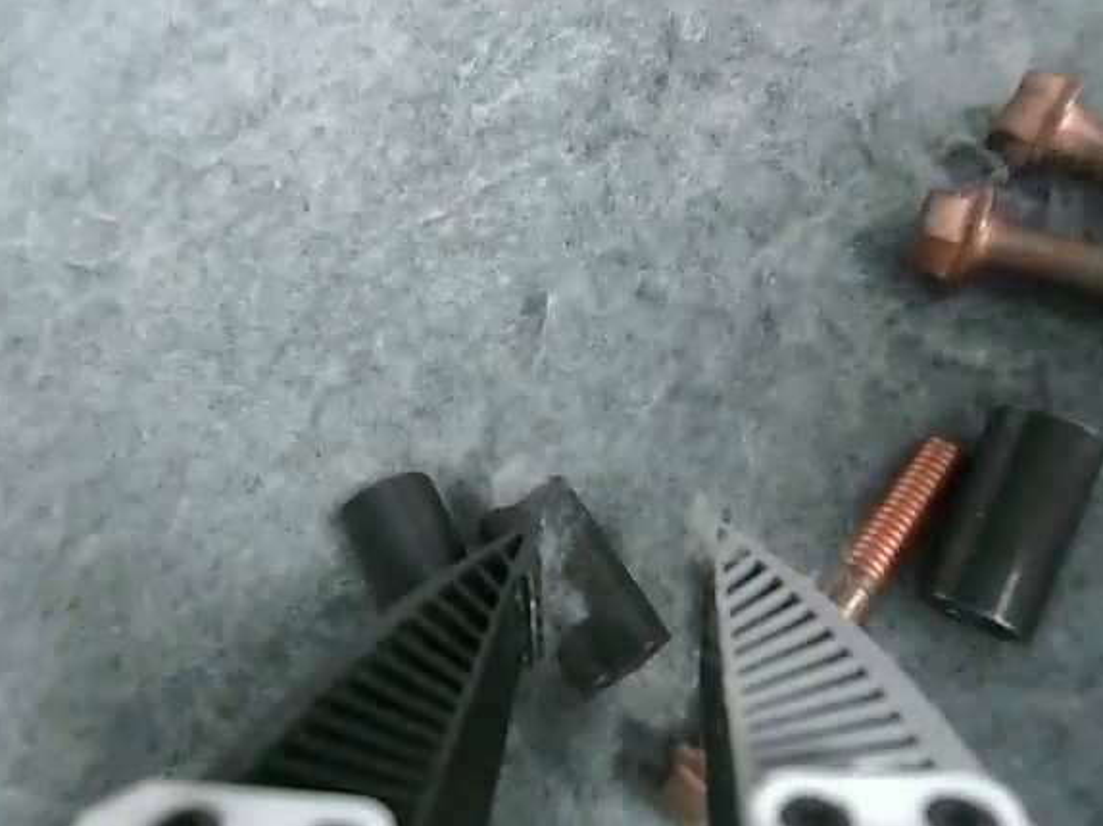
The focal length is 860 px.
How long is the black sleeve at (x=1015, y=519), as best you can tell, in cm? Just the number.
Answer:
3
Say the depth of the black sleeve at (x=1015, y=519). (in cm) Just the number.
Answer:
13
